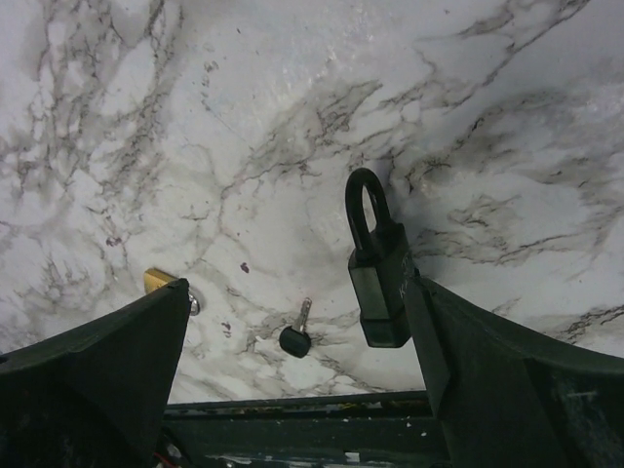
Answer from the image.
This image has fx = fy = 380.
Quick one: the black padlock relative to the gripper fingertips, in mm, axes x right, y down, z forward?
[38, -9, 36]
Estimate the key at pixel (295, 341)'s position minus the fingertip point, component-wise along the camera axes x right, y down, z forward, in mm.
[-10, 65, 159]
